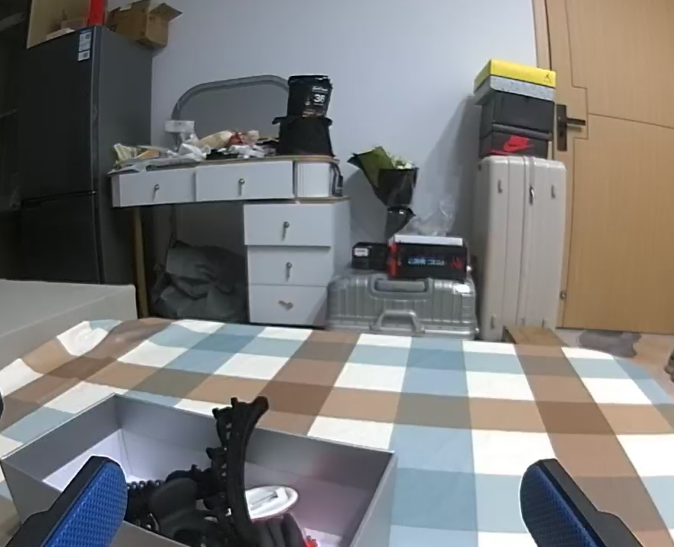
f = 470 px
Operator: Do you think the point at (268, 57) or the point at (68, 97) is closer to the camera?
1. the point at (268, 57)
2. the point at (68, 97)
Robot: 2
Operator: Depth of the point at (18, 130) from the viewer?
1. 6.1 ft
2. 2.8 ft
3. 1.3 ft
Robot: 1
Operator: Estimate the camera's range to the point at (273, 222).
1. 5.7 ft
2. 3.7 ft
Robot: 1
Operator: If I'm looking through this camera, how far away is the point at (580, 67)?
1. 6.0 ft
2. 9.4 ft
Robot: 1
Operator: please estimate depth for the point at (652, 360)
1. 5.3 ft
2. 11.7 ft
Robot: 1
